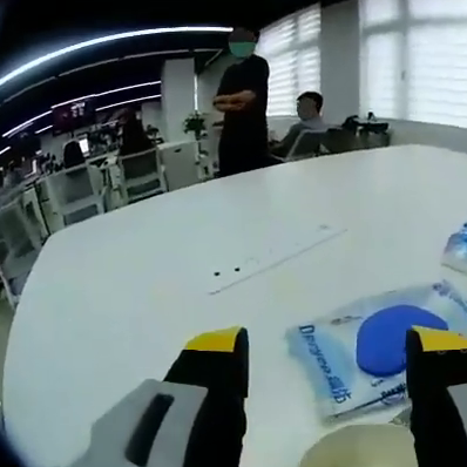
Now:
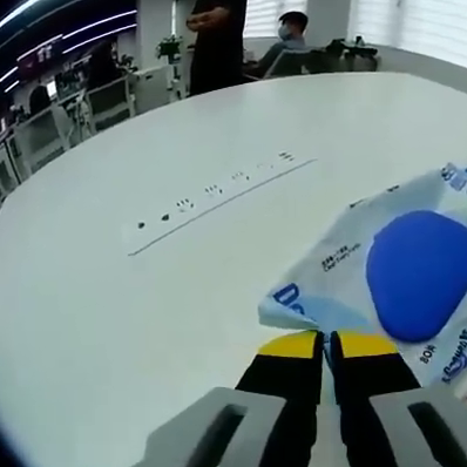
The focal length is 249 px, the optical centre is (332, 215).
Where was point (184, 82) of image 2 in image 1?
[212, 159]
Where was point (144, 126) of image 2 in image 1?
[194, 198]
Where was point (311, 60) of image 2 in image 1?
[329, 138]
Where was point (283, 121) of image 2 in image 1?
[317, 199]
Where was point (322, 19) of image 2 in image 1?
[335, 97]
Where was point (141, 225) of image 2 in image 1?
[217, 274]
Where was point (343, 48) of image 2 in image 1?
[357, 125]
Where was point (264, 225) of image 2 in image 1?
[317, 274]
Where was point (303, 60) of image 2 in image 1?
[321, 138]
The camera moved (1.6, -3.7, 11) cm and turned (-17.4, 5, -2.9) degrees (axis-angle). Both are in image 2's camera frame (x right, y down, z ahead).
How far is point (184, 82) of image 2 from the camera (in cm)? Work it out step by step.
Same point in image 1: (212, 159)
Lens distortion: too large to triangulate
Depth: about 221.5 cm
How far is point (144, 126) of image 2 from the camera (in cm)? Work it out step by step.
Same point in image 1: (194, 198)
Lens distortion: too large to triangulate
Depth: about 47.1 cm
